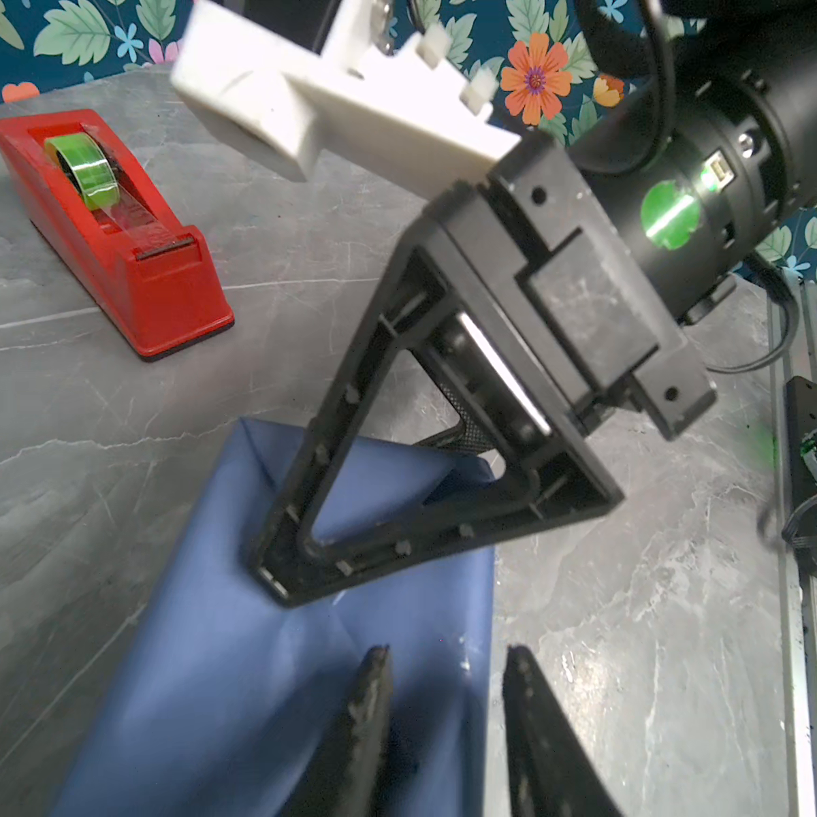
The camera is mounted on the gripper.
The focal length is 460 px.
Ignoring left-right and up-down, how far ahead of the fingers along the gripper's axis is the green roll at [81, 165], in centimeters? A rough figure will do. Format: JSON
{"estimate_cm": 24}

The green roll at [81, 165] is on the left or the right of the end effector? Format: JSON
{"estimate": "left"}

